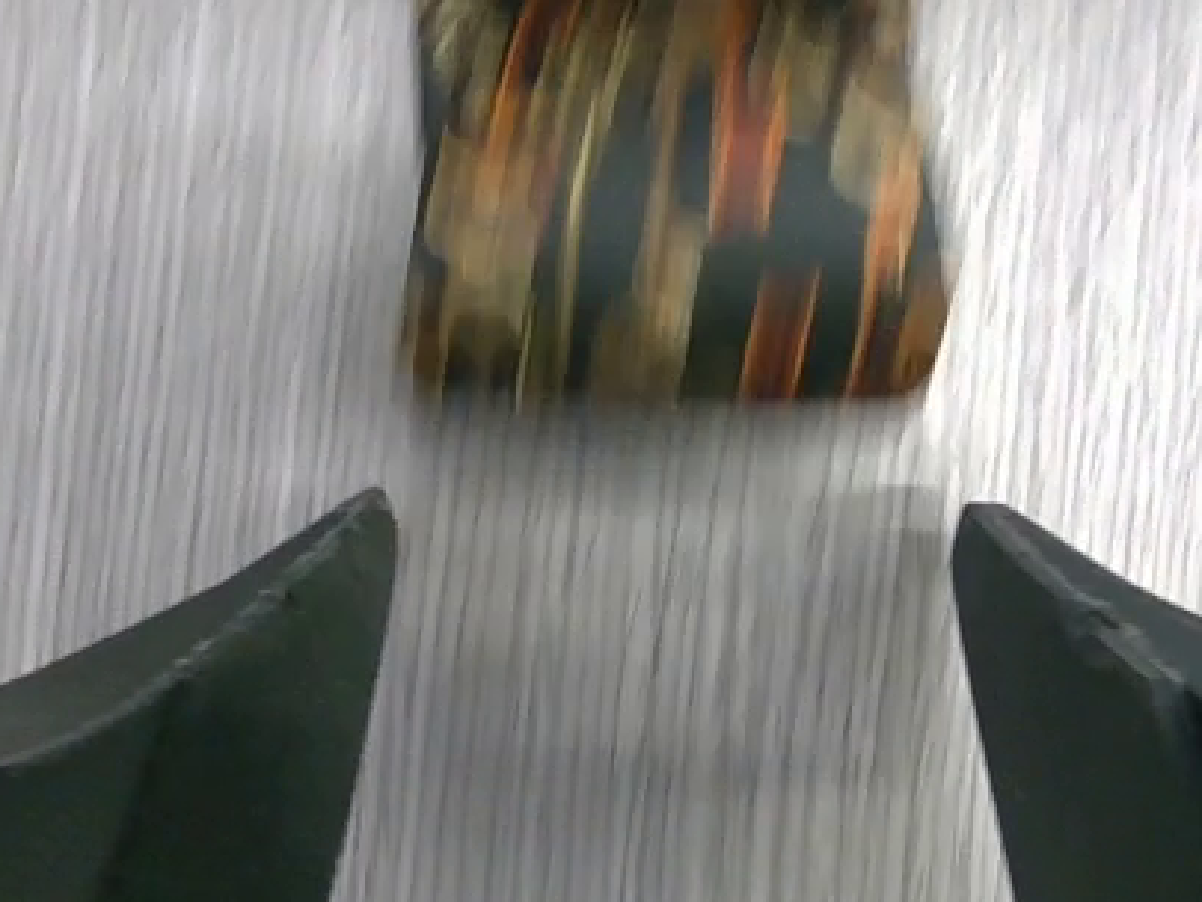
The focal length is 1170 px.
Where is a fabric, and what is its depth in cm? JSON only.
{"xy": [681, 203], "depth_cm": 14.0}
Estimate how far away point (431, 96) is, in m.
0.149
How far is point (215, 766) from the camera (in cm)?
9.1
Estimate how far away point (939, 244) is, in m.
0.146
